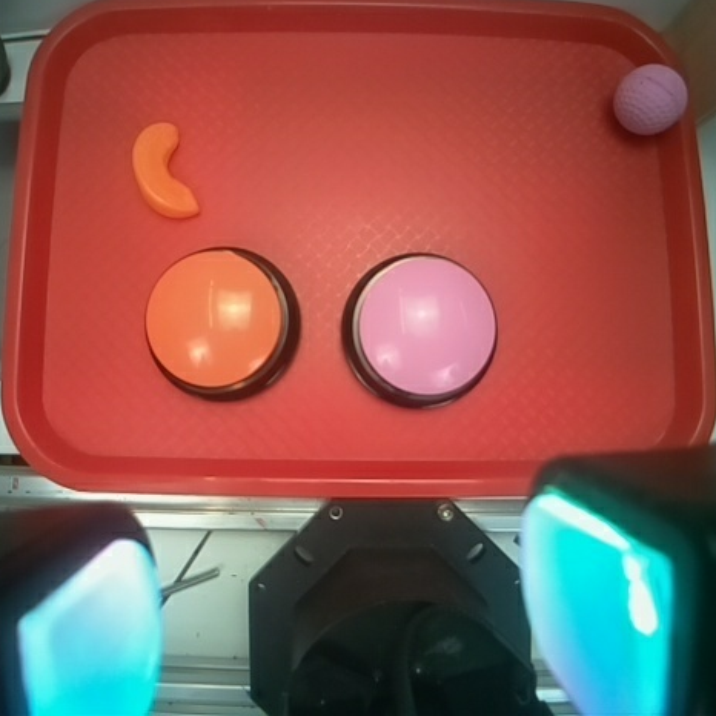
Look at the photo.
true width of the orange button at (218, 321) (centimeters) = 8.0
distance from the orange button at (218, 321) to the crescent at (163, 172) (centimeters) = 10.0
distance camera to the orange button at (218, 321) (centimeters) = 26.6
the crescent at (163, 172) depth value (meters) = 0.291
